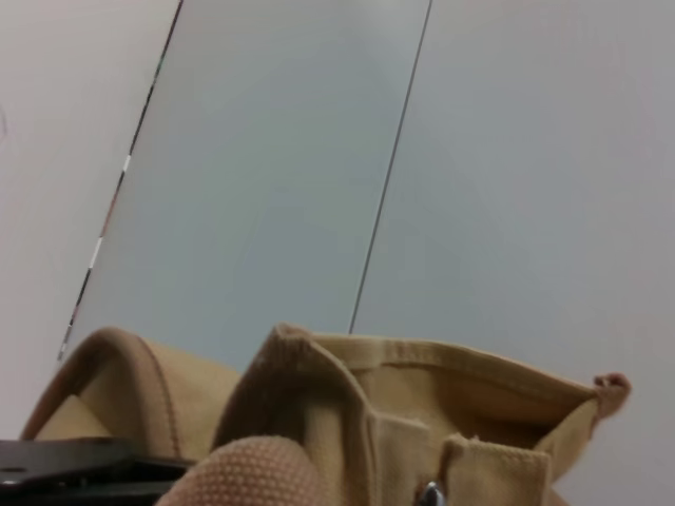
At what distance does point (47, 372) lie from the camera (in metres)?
0.781

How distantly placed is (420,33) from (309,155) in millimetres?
169

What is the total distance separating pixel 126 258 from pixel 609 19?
1.927 feet

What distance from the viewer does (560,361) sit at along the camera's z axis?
507mm

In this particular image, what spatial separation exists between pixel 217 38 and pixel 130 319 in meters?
0.363

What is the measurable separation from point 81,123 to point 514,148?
52.0 centimetres

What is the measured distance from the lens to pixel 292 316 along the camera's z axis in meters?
0.637

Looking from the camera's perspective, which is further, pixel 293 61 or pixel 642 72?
pixel 293 61

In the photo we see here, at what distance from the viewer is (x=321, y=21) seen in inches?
28.61

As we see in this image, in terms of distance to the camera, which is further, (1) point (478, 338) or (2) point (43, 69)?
(2) point (43, 69)

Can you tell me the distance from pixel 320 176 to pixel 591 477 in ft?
1.236

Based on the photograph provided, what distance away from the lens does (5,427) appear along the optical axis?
74.2 centimetres

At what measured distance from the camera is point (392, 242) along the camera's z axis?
0.609 m

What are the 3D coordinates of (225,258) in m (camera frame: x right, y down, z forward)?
(-0.133, 0.005, 0.708)

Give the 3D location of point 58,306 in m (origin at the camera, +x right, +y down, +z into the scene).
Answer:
(-0.347, 0.063, 0.782)

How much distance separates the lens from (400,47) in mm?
664

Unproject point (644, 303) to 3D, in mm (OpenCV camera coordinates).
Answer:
(228, 37, 489)

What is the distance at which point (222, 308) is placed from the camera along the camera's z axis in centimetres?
68.9

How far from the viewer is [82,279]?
2.646 feet

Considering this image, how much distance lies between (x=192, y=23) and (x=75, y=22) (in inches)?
5.62
